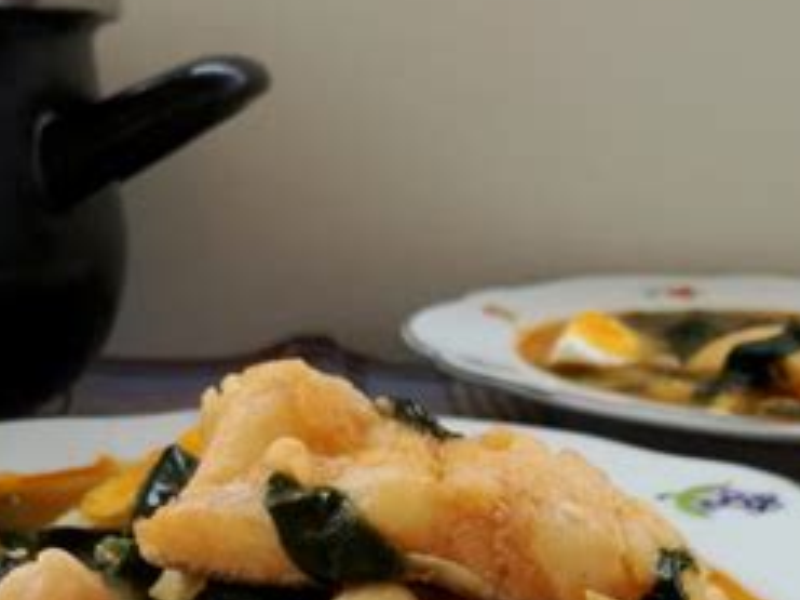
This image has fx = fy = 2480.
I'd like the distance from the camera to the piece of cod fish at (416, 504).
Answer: 11.7 in
